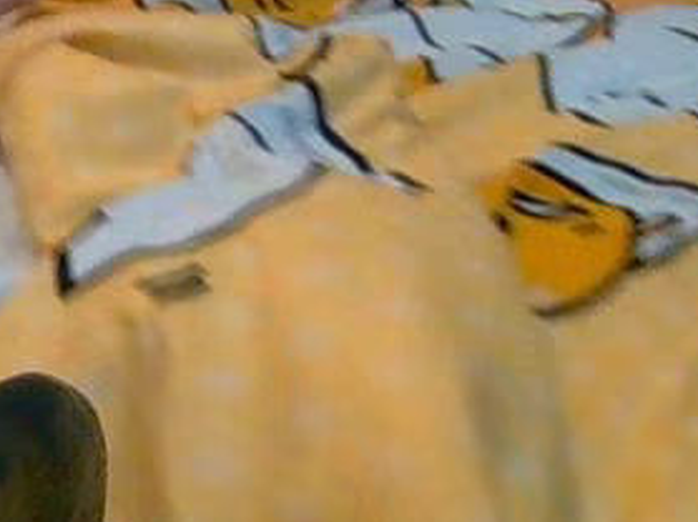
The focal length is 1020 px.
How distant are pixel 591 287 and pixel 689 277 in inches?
1.64

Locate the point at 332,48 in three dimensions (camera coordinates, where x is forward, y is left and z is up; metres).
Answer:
(0.473, 0.008, 0.096)

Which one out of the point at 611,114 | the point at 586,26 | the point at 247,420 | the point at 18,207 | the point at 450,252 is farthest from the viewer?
the point at 586,26

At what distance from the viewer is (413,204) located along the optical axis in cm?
34.5

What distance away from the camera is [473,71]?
0.593m

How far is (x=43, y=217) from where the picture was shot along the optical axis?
391 mm

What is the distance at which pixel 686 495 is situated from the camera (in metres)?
0.297

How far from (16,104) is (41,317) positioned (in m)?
0.145

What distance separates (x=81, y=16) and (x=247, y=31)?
7.5 cm

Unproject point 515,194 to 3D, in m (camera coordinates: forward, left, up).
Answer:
(0.433, -0.070, 0.027)

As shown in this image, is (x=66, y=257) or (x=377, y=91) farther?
(x=377, y=91)

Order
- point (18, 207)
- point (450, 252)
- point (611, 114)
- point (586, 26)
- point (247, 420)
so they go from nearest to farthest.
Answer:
1. point (247, 420)
2. point (450, 252)
3. point (18, 207)
4. point (611, 114)
5. point (586, 26)

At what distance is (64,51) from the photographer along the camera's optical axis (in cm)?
45.1

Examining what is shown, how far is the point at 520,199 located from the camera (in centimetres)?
43.0

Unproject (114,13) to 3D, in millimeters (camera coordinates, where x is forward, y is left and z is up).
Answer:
(473, 107, 112)

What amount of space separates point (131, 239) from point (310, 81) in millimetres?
135

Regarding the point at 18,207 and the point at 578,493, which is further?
the point at 18,207

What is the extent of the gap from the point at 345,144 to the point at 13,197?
5.88 inches

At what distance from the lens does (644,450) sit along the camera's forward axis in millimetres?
313

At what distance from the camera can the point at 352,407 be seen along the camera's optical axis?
254 mm

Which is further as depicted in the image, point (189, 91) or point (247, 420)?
point (189, 91)

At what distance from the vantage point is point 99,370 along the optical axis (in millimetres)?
293

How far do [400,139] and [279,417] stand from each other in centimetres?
20.0
